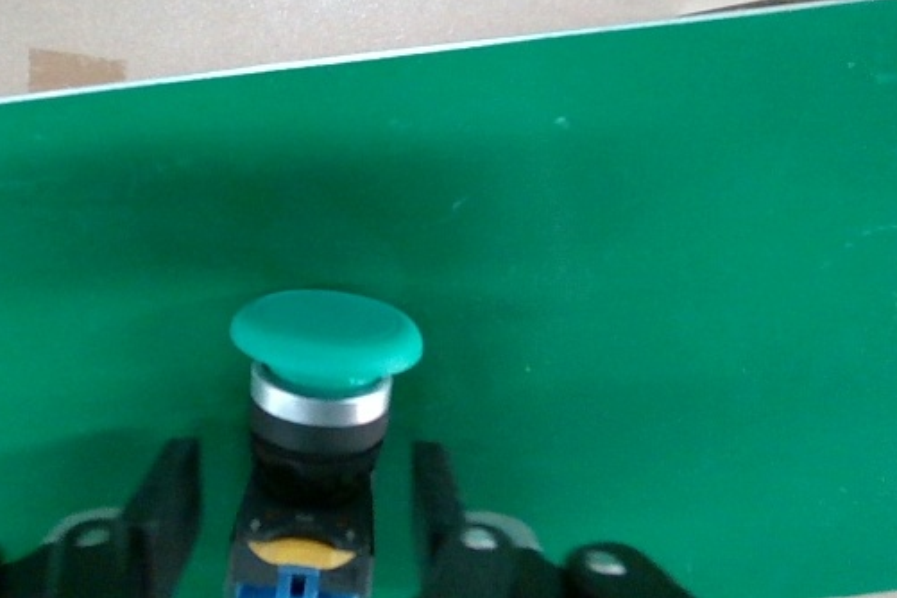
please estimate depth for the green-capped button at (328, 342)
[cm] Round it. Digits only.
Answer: 13
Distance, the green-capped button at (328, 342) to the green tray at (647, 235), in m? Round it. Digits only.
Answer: 0.08
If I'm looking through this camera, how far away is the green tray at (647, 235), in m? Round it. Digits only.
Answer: 0.15
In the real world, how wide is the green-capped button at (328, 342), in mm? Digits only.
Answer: 37
